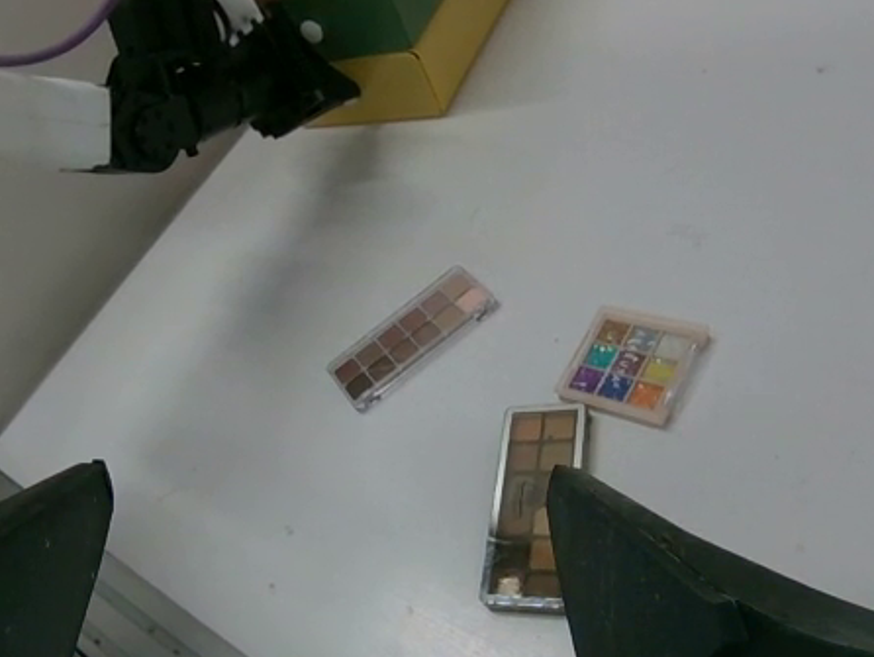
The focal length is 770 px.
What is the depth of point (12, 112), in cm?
48.0
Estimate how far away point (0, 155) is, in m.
0.484
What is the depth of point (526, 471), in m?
0.466
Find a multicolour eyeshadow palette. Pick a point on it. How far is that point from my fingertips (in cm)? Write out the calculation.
Where the fingertips would meet: at (324, 486), depth ≈ 14.9 cm
Multicolour eyeshadow palette: at (631, 367), depth ≈ 47.4 cm
Ahead = object depth − fingertip depth = 47.4 − 14.9 = 32.5 cm
Right of the fingertips ≈ 17.7 cm
Down from the fingertips ≈ -3.1 cm
Distance = √(ahead² + right² + down²) = √(32.5² + 17.7² + (-3.1)²) = 37.1 cm
